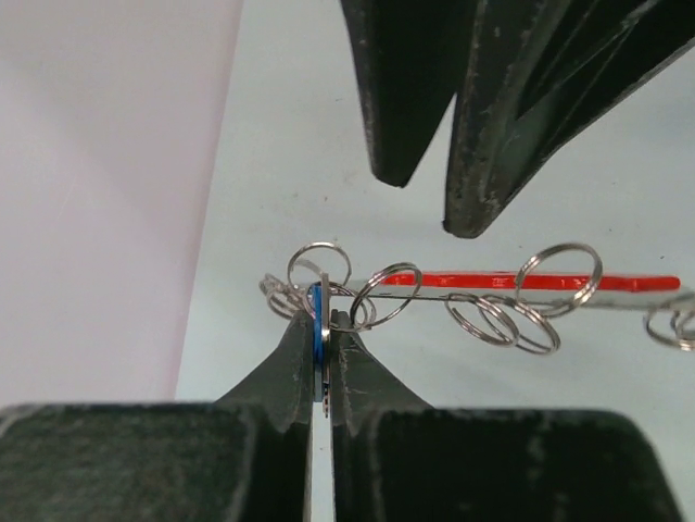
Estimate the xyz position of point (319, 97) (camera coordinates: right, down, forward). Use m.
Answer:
(-0.031, -0.180, 0.513)

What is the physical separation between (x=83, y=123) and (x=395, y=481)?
622mm

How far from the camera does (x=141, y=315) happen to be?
640mm

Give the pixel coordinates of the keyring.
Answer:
[540, 282]

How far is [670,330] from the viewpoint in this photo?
0.950ft

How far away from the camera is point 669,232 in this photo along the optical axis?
0.286m

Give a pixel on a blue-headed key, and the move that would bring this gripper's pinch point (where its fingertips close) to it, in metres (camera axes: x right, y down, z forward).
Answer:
(317, 308), offset (-0.001, -0.006, -0.020)

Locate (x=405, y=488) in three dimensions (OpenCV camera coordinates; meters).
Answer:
(0.004, 0.015, 0.031)

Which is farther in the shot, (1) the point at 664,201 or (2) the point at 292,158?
(2) the point at 292,158

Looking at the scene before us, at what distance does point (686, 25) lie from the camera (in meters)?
0.094

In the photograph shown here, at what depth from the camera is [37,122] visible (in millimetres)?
506

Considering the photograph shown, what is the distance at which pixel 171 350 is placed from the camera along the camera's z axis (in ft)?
2.242

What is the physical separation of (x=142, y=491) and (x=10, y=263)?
2.017 ft

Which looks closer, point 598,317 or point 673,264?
point 673,264

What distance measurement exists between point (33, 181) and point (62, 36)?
16.5 cm

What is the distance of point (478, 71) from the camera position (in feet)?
0.267

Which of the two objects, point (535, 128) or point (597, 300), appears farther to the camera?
point (597, 300)

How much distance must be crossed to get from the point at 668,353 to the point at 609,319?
0.036 meters

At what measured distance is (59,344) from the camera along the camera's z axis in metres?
0.574
